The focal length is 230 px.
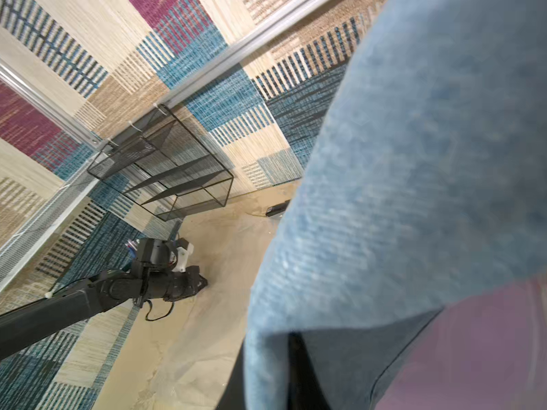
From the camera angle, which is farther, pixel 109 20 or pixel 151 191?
pixel 151 191

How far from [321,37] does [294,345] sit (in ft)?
1.771

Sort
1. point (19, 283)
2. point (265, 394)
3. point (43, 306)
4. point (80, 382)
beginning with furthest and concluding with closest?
point (80, 382) > point (19, 283) > point (43, 306) > point (265, 394)

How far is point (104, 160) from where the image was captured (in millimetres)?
693

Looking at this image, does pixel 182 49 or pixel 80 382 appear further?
pixel 80 382

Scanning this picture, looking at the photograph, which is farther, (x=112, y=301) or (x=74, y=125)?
(x=74, y=125)

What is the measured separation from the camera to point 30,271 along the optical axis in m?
0.648

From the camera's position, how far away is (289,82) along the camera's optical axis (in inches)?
21.60

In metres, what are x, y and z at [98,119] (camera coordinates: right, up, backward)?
(-0.577, 0.263, -0.745)

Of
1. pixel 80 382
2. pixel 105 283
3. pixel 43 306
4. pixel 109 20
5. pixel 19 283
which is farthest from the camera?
pixel 80 382

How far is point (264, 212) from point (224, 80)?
1.217 feet

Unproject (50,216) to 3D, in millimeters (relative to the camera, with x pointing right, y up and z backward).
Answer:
(-665, -31, -676)

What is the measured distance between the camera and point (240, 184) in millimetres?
853

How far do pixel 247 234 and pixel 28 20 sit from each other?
0.735 m

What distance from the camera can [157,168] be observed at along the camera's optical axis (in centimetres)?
84.8

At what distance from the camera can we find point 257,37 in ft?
1.486

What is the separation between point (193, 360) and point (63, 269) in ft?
1.678

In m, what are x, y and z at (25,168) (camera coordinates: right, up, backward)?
(-0.738, 0.100, -0.671)

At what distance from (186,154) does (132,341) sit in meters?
0.584

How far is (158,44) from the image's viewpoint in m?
0.531

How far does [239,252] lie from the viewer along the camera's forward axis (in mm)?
699

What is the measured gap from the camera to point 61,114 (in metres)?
0.742

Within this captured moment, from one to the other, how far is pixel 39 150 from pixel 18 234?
0.252m
